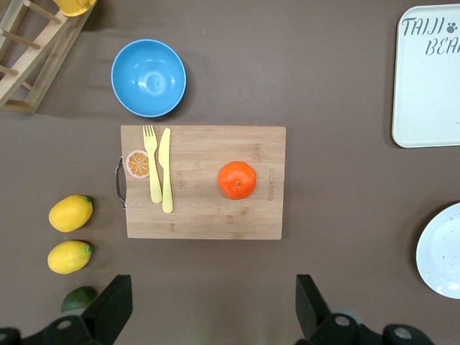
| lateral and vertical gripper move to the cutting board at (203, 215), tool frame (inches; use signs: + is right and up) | (-2.0, -2.3) |
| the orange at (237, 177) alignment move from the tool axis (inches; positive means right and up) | (0.8, 1.1) |
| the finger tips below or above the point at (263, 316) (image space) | above |
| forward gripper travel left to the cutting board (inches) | 16.4 |
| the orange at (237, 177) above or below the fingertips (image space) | above |
